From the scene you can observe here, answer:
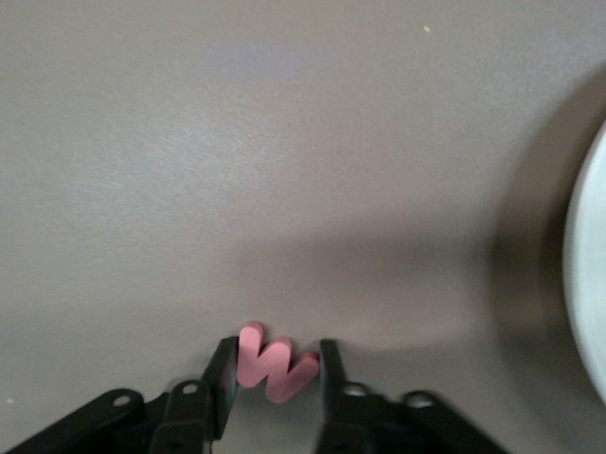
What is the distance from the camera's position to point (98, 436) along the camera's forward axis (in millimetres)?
96

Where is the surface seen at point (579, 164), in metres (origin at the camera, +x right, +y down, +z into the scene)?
(0.109, -0.026, 0.144)

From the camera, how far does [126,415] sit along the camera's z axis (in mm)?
104

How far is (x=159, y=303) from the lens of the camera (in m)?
0.157

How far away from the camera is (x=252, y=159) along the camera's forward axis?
0.152m

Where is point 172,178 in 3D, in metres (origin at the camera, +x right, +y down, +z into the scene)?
(-0.056, -0.021, 0.154)

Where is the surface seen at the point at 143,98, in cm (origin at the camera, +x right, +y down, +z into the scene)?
(-6.8, -5.5, 15.3)

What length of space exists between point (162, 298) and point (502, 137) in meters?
0.156

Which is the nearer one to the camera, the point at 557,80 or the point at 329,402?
the point at 329,402

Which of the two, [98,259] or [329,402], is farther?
[98,259]

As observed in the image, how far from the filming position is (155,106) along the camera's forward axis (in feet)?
0.501

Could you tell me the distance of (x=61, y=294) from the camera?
0.522 ft

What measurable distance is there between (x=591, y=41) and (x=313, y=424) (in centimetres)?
19.2

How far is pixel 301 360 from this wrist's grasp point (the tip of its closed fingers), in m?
0.017

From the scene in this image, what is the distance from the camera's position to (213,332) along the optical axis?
6.17 inches

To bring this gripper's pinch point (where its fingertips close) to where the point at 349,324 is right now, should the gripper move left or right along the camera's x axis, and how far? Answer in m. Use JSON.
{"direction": "right", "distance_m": 0.029}

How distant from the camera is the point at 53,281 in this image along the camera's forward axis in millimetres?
159

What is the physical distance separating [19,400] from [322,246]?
0.498ft

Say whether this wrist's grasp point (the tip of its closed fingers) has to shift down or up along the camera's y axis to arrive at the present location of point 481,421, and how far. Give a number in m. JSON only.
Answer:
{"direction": "down", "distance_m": 0.021}

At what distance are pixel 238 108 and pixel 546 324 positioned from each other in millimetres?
155

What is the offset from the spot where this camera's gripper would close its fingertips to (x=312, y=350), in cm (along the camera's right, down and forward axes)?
(1.4, -0.8, -0.8)

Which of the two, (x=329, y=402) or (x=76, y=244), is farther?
(x=76, y=244)

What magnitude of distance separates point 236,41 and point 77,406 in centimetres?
17.3

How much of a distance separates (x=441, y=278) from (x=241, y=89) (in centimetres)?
11.3

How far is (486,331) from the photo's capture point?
0.493 feet
